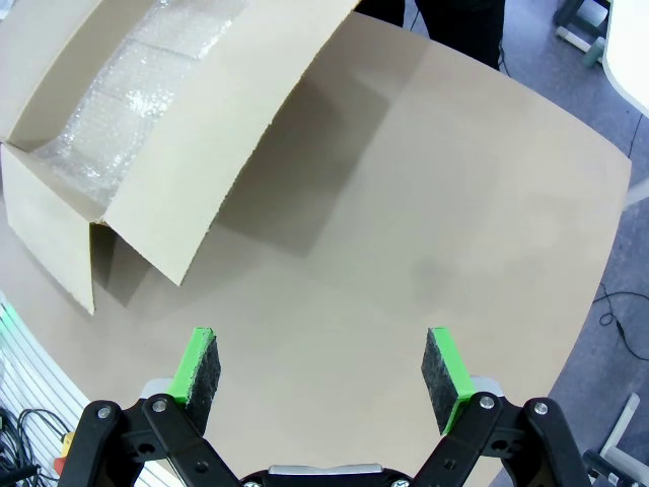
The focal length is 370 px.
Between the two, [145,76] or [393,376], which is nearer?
[393,376]

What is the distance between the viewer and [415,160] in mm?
361

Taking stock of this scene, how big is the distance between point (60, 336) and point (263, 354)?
0.299 m

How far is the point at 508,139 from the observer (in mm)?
350

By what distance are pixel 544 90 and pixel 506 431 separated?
4.444ft

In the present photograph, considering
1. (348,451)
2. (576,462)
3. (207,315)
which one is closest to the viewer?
(576,462)

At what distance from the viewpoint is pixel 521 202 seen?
340mm

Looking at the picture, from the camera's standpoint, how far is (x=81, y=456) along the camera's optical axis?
0.222 ft

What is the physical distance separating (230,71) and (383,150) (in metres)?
0.173

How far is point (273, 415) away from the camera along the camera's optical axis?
34.4 cm

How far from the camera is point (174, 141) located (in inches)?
11.28

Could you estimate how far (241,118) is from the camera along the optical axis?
10.48 inches

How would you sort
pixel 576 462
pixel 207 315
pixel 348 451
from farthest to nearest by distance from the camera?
pixel 207 315
pixel 348 451
pixel 576 462

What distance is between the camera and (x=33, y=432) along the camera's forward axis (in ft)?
1.498

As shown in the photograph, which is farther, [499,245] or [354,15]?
[354,15]

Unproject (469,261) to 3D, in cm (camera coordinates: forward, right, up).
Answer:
(34.0, 14.1, -1.1)

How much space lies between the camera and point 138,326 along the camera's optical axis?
37.8cm

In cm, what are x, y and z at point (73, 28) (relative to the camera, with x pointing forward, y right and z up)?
(37.0, -36.6, 32.2)

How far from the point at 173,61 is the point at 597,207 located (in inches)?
21.36

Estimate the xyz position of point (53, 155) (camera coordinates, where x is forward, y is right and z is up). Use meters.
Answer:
(0.405, -0.384, 0.134)

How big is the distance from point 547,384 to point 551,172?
223mm

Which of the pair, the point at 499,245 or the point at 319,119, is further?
the point at 319,119

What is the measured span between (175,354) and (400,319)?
24.1 centimetres
